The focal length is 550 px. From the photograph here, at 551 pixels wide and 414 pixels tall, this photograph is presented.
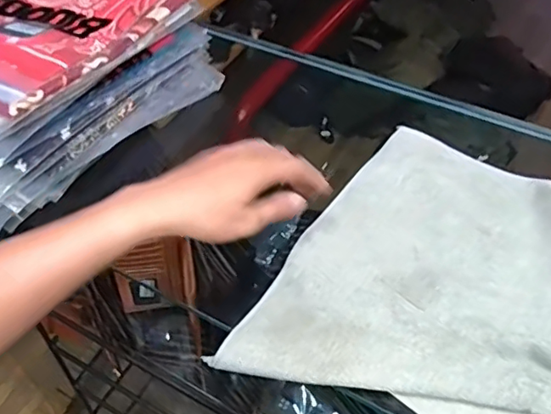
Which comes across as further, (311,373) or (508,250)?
(508,250)

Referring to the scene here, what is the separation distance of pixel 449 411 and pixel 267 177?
0.763 ft

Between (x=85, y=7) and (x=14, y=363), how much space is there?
1374 mm

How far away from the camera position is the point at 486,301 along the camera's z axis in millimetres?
502

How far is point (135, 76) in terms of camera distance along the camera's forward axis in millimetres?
616

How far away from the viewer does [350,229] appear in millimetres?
542

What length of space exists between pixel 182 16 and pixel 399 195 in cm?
31.8

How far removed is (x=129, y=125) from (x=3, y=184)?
16.4cm

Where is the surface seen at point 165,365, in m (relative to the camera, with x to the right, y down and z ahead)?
(-0.184, 0.265, 0.873)

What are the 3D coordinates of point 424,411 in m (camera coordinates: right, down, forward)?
(0.115, 0.161, 0.430)

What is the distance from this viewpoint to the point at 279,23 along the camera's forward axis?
2.517 m

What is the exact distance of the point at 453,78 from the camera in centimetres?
239.8

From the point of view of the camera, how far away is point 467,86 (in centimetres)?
237.1

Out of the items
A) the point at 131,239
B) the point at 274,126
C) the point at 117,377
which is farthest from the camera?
the point at 274,126

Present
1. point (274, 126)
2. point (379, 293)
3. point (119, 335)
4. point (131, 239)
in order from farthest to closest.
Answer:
point (274, 126) > point (119, 335) > point (379, 293) > point (131, 239)

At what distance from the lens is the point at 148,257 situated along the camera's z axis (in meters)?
0.701

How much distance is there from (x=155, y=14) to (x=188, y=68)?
3.24 inches

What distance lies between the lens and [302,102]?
2407mm

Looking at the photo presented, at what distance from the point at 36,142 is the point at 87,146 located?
7.2 cm

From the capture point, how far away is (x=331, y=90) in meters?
2.371

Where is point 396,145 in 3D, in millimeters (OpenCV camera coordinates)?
(126, -62, 622)

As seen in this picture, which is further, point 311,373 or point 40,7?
point 40,7
